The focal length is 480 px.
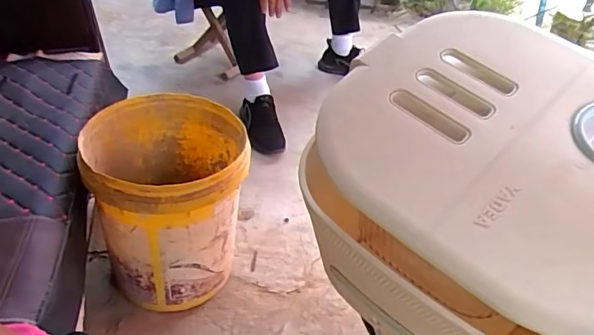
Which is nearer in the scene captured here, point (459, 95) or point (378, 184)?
point (378, 184)

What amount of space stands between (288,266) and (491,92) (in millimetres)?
821

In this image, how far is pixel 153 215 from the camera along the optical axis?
0.824 metres

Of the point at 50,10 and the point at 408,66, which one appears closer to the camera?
the point at 408,66

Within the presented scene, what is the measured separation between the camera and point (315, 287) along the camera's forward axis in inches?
44.13

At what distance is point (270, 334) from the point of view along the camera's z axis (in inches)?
39.97

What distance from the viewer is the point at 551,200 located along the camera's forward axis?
35.3 centimetres

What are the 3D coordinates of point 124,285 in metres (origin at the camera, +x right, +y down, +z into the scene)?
(-0.354, 0.241, 0.993)

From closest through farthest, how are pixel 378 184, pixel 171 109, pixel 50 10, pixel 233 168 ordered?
1. pixel 378 184
2. pixel 233 168
3. pixel 171 109
4. pixel 50 10

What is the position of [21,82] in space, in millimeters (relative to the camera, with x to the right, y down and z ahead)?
(-609, -189, 1071)

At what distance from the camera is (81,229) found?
822 millimetres

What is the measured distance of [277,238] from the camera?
1.242 metres

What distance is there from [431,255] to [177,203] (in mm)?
559

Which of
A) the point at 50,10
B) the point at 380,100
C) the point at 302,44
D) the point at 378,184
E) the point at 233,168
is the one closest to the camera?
the point at 378,184

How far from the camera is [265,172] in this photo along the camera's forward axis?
1.400 metres

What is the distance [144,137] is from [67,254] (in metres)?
0.354

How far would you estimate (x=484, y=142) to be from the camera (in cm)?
38.8

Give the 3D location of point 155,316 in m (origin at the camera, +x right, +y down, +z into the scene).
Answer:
(-0.297, 0.314, 1.020)

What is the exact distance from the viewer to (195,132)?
1071mm

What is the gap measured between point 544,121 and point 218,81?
4.940 ft

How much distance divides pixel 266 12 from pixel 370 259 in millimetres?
1107

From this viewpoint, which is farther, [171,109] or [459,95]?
[171,109]

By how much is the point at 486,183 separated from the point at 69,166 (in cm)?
76.0
